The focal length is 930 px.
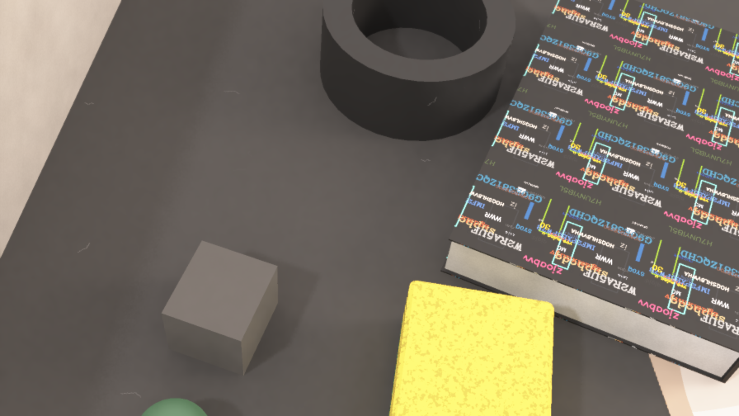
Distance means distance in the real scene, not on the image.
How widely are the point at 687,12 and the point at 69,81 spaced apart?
38.9cm

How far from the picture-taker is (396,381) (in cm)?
40.0

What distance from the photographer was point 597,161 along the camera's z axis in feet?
1.605

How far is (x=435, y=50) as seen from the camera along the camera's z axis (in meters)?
0.571

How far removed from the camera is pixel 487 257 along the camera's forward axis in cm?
45.5

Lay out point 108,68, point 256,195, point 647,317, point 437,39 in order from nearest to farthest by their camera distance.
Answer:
point 647,317
point 256,195
point 108,68
point 437,39

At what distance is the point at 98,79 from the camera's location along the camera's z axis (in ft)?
1.760

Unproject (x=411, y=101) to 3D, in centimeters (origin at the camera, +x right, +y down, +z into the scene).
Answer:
(2.3, -5.7, 50.1)

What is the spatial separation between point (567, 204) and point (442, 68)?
0.319 ft

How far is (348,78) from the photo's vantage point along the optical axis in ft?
1.672

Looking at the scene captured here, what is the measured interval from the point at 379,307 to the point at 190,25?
0.223 metres

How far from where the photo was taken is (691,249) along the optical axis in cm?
46.0

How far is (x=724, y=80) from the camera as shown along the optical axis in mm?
532

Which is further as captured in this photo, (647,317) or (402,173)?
(402,173)

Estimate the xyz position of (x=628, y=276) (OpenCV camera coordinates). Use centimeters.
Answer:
(12.4, 3.3, 44.8)

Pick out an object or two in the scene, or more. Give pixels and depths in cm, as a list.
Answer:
- block (221, 307): 41.7 cm

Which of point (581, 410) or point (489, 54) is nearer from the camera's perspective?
point (581, 410)

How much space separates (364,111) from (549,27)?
12.4cm
